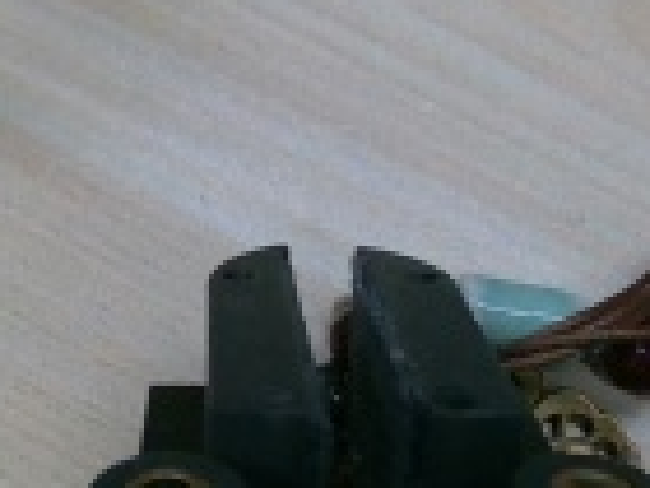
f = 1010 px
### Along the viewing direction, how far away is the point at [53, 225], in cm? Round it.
12 cm

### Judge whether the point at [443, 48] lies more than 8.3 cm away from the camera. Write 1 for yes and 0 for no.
1

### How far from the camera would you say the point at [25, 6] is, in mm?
136 mm

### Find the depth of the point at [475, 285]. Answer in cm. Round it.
12 cm

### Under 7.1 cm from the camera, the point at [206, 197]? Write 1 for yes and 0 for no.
0

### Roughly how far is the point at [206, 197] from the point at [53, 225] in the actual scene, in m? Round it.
0.02 m

